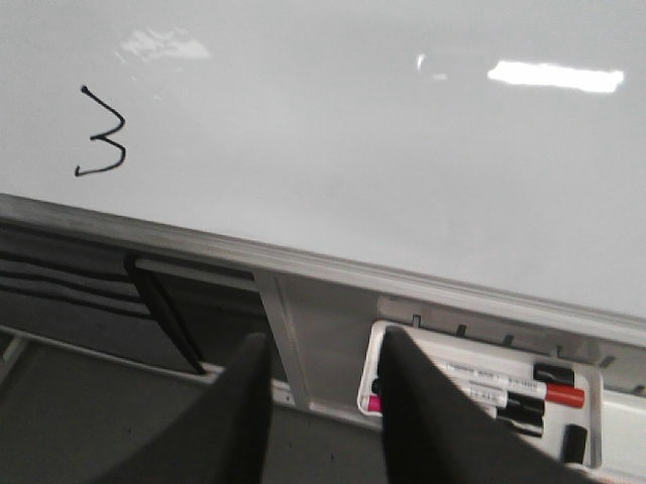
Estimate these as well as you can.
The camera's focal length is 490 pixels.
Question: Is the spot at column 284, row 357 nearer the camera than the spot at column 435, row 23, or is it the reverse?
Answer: It's the spot at column 435, row 23.

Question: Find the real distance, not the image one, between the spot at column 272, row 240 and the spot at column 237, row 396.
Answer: Best guess: 27.1 cm.

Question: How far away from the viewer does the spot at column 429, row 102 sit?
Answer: The spot at column 429, row 102 sits about 29.4 cm away.

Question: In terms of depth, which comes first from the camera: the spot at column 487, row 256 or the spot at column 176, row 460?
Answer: The spot at column 176, row 460 sits closer.

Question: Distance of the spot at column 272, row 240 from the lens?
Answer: Approximately 35.3 cm.

